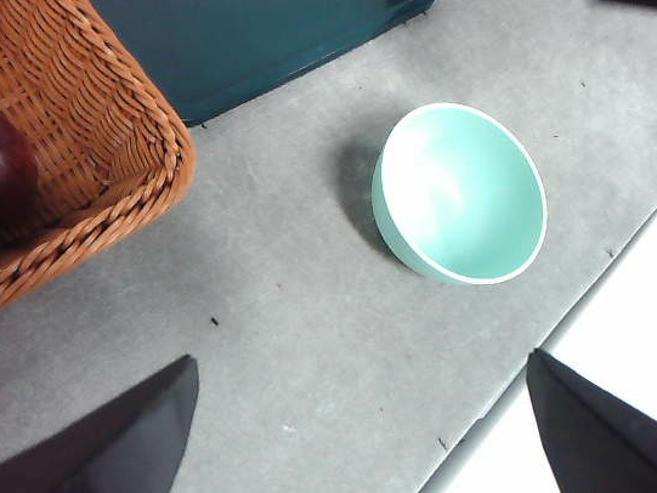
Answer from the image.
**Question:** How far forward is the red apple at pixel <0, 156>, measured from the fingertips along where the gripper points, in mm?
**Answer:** ~135 millimeters.

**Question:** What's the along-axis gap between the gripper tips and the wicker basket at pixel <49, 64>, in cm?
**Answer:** ~19.8 centimeters.

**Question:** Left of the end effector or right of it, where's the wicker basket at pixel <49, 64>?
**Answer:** Left.

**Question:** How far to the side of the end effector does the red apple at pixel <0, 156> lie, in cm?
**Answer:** Left 16.1 centimeters.

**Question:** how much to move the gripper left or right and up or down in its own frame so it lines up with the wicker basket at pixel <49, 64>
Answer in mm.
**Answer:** Left 166 millimeters, up 53 millimeters.

